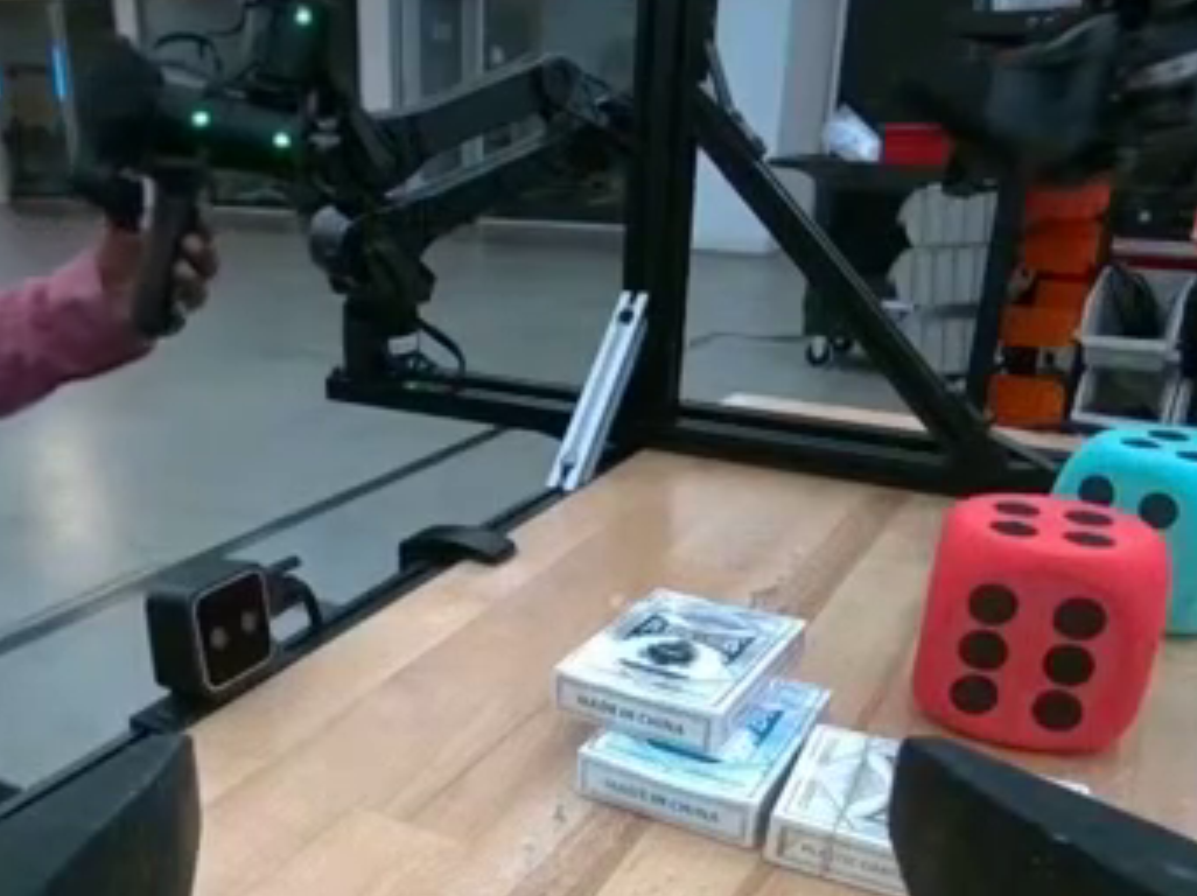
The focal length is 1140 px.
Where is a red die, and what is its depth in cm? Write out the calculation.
Pixel: (1048, 589)
Edge pixels: (1015, 747), (1070, 501)
Size in pixels = sqrt((1070 - 1015)^2 + (747 - 501)^2) = 252 px
Actual size: about 9.5 cm
Depth = focal length * actual size / size in pixels = 1140 * 9.5 / 252 = 43.0 cm
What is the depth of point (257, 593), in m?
0.475
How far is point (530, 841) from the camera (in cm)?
37.9
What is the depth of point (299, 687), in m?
0.481
